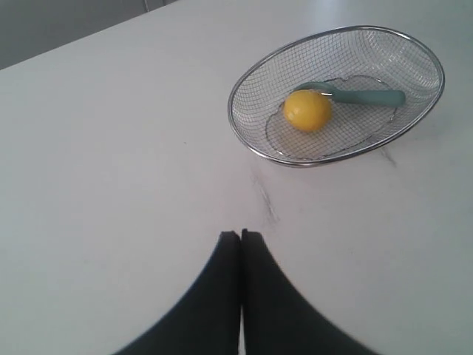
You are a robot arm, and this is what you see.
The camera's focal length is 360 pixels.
For the smooth round lemon, the width is 6.2 centimeters.
